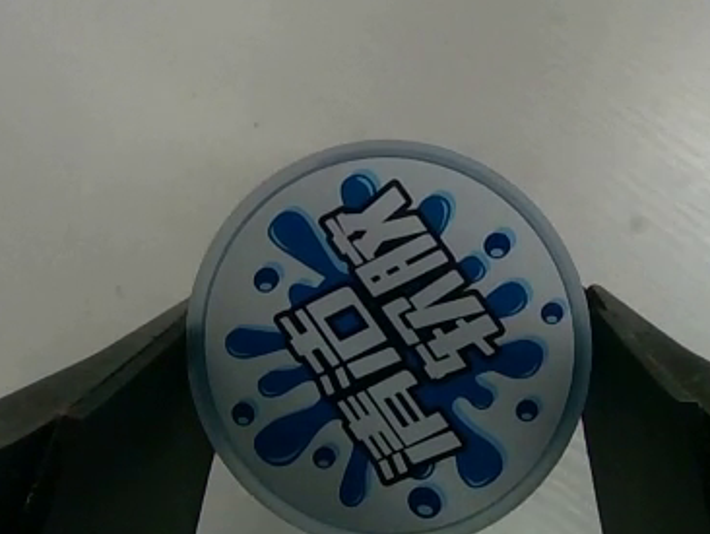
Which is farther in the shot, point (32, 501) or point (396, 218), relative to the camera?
point (396, 218)

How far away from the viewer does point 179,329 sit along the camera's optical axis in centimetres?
12.6

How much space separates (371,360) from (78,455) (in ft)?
0.150

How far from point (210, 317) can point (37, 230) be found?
0.148 metres

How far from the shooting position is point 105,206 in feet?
0.806

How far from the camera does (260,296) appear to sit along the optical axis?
0.123 meters

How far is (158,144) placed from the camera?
24.2cm

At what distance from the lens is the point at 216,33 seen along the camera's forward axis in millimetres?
237

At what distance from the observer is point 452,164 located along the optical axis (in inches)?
4.60

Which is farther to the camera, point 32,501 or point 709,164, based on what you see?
point 709,164

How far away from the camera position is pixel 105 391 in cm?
9.9

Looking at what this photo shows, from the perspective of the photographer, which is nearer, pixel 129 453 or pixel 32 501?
pixel 32 501

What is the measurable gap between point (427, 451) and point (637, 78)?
145 mm

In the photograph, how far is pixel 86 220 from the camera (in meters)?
0.247

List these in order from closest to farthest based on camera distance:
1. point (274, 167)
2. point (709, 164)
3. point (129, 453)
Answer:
point (129, 453), point (709, 164), point (274, 167)

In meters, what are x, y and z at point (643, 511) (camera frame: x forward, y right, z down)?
(0.101, 0.038, 0.032)

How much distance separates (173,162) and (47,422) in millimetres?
162

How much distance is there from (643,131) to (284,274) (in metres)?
0.138

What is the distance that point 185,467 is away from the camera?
126mm

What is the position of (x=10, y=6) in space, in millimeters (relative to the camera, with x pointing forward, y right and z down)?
(249, -110, -83)

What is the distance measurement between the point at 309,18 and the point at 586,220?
0.339 feet

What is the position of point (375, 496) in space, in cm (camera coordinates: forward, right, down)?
(12.2, 0.3, 3.5)

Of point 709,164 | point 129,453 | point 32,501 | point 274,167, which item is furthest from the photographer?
point 274,167
